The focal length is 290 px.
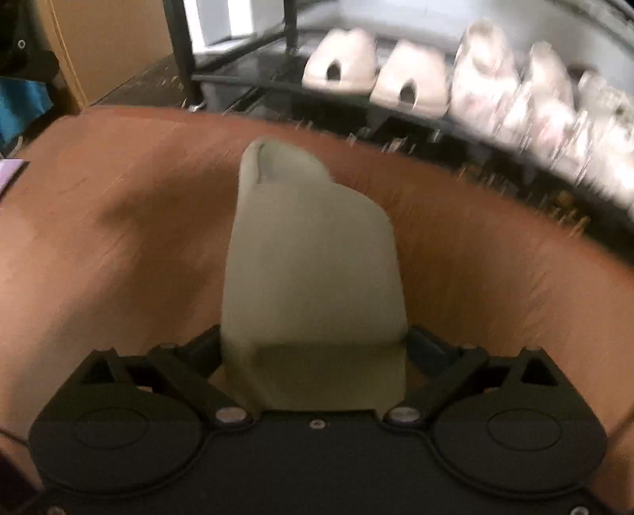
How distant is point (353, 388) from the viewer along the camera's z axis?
0.111 m

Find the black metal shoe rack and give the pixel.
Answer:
(238, 75)

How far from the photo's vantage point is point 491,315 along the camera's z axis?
0.745 feet

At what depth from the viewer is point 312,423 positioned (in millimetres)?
55

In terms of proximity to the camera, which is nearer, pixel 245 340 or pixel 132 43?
pixel 245 340

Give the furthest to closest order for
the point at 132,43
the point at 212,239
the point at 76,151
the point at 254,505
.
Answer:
the point at 132,43 > the point at 76,151 > the point at 212,239 > the point at 254,505

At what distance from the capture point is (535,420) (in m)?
0.044

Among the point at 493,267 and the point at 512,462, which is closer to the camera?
the point at 512,462

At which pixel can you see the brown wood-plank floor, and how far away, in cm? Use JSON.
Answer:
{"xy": [119, 238], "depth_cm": 27.1}

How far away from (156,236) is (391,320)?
0.252m

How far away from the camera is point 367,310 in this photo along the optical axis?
121 mm

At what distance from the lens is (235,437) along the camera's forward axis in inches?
1.93

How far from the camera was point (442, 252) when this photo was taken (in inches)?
10.41

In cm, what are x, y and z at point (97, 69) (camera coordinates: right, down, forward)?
(-50.9, -44.1, 42.8)

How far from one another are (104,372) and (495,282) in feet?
0.966

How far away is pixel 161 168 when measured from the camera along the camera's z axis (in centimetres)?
33.6

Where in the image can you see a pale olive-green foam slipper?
[313, 269]

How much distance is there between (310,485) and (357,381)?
0.077 meters

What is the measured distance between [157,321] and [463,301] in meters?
0.264

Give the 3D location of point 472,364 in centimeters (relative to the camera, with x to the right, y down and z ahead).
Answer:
(4.5, 3.1, 7.5)
